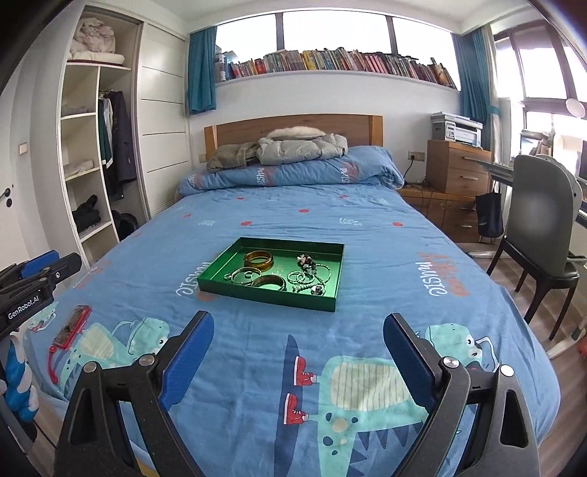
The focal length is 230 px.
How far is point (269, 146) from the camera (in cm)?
138.1
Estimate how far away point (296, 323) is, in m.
0.381
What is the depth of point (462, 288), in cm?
41.5
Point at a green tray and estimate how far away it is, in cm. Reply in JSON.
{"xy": [286, 250], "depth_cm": 61.7}
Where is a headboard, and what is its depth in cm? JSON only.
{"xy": [361, 130], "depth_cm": 164.3}
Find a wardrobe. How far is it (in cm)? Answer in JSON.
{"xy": [156, 136], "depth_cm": 136.4}
